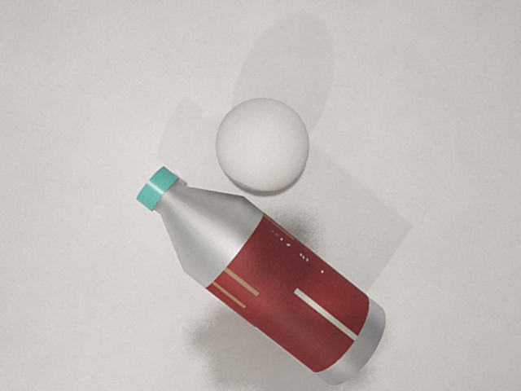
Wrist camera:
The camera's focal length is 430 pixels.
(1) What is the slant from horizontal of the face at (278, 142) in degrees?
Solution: 12 degrees
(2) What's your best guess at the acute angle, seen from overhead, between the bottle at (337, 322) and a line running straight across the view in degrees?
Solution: 39 degrees
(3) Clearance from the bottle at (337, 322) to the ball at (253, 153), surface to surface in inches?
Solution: 0.2 inches
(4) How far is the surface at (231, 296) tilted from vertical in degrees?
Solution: 43 degrees
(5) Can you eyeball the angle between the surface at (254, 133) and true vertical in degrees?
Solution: 74 degrees
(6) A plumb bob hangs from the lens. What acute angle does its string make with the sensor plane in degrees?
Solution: 84 degrees
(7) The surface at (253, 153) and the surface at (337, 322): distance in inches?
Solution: 4.7 inches
